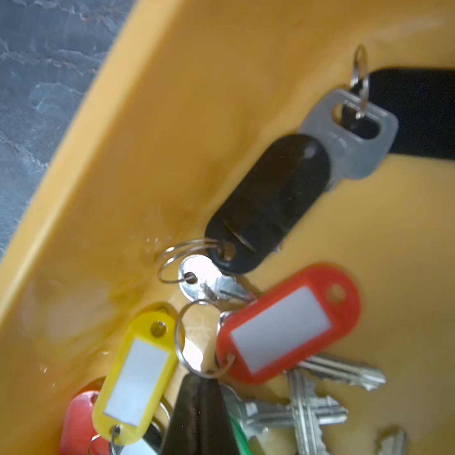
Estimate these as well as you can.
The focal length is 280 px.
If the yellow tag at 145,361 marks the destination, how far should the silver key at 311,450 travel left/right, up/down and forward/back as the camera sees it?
5.7 centimeters left / 2.1 centimeters up / 1.3 centimeters forward

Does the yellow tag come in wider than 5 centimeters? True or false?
false

